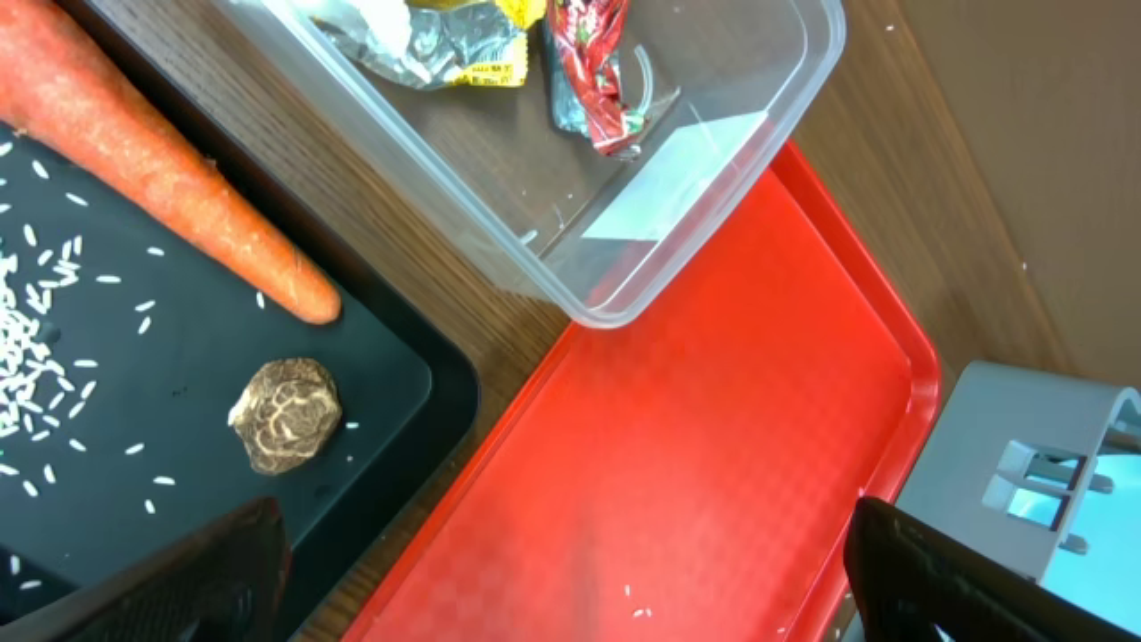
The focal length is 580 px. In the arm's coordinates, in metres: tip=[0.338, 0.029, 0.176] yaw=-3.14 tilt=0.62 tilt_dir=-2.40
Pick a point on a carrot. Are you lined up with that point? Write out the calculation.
Carrot: pixel (73, 104)
Where the gripper would land if lowered vertically: (375, 375)
Offset right in the picture ≈ -0.096 m
Offset up in the picture ≈ 0.095 m
Picture right, in the arm's axes = (cos(yaw), sin(yaw)) = (cos(-3.14), sin(-3.14)) = (-1.000, -0.002)
Picture up, in the arm's axes = (-sin(yaw), cos(yaw)) = (0.002, -1.000)
Move = offset right × picture right + offset up × picture up = -0.096 × (-1.000, -0.002) + 0.095 × (0.002, -1.000) = (0.096, -0.095) m
Goal = tip + move = (0.338, 0.029) + (0.096, -0.095) = (0.434, -0.066) m
Distance to move = √(0.096² + (-0.095)²) = 0.135 m
Lined up (within 0.02 m)? 0.135 ≥ 0.02, so no
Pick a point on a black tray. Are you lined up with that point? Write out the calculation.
Black tray: pixel (172, 373)
Where the gripper would land if lowered vertically: (375, 375)
Offset right in the picture ≈ -0.077 m
Offset up in the picture ≈ 0.005 m
Picture right, in the arm's axes = (cos(yaw), sin(yaw)) = (cos(-3.14), sin(-3.14)) = (-1.000, -0.002)
Picture up, in the arm's axes = (-sin(yaw), cos(yaw)) = (0.002, -1.000)
Move = offset right × picture right + offset up × picture up = -0.077 × (-1.000, -0.002) + 0.005 × (0.002, -1.000) = (0.077, -0.005) m
Goal = tip + move = (0.338, 0.029) + (0.077, -0.005) = (0.415, 0.024) m
Distance to move = √(0.077² + (-0.005)²) = 0.077 m
Lined up (within 0.02 m)? 0.077 ≥ 0.02, so no
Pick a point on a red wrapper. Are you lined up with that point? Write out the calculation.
Red wrapper: pixel (583, 61)
Where the gripper would land if lowered vertically: (375, 375)
Offset right in the picture ≈ 0.095 m
Offset up in the picture ≈ 0.151 m
Picture right, in the arm's axes = (cos(yaw), sin(yaw)) = (cos(-3.14), sin(-3.14)) = (-1.000, -0.002)
Picture up, in the arm's axes = (-sin(yaw), cos(yaw)) = (0.002, -1.000)
Move = offset right × picture right + offset up × picture up = 0.095 × (-1.000, -0.002) + 0.151 × (0.002, -1.000) = (-0.095, -0.151) m
Goal = tip + move = (0.338, 0.029) + (-0.095, -0.151) = (0.243, -0.122) m
Distance to move = √((-0.095)² + (-0.151)²) = 0.178 m
Lined up (within 0.02 m)? 0.178 ≥ 0.02, so no
